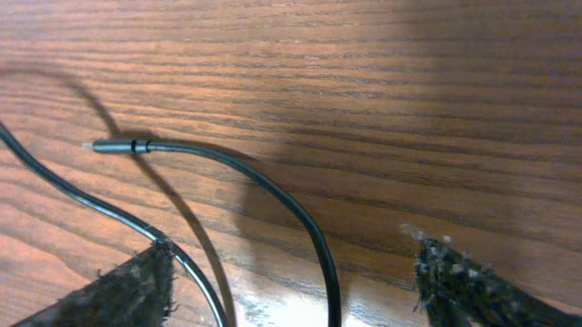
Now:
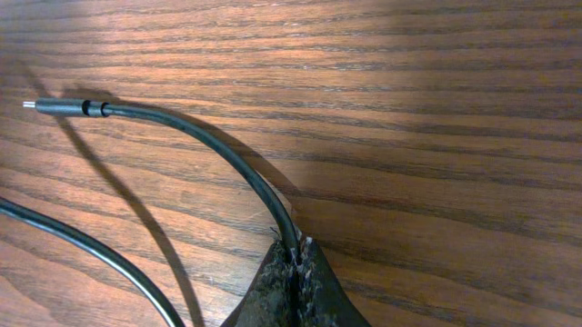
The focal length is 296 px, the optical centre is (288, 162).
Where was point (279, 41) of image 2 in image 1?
[300, 71]
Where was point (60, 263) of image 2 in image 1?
[108, 247]
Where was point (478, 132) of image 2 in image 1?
[454, 149]
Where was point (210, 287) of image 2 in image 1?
[238, 268]
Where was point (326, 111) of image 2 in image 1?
[337, 129]
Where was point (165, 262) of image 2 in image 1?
[200, 246]
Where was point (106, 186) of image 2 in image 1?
[151, 183]
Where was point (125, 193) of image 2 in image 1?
[167, 190]
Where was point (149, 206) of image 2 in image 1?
[187, 201]
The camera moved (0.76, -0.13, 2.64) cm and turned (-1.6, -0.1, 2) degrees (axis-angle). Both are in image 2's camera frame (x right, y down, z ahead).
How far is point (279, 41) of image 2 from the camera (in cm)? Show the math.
Match in image 1: (300, 71)
Lens distortion: small
Without the rotation = (300, 71) rotated by (1.6, 0.1, -2) degrees = (297, 61)
Shift in y = 61 − 41 = 20 px
Pixels from centre = 61 − 162 = -101 px
Depth = (focal length × move down − pixels from centre × move ahead) / shift = (296 × (-0.13) − (-101) × 2.64) / 20 = (-38.48 − (-266.64)) / 20 = 228.16 / 20 = 11.4 cm
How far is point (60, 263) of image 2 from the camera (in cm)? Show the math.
Match in image 1: (108, 247)
Lens distortion: small
Without the rotation = (108, 247) rotated by (1.6, 0.1, -2) degrees = (113, 244)
Shift in x = 113 − 60 = 53 px
Pixels from centre = 113 − 288 = -175 px
Depth = (focal length × move right − pixels from centre × move ahead) / shift = (296 × 0.76 − (-175) × 2.64) / 53 = (224.96 − (-462)) / 53 = 686.96 / 53 = 13.0 cm
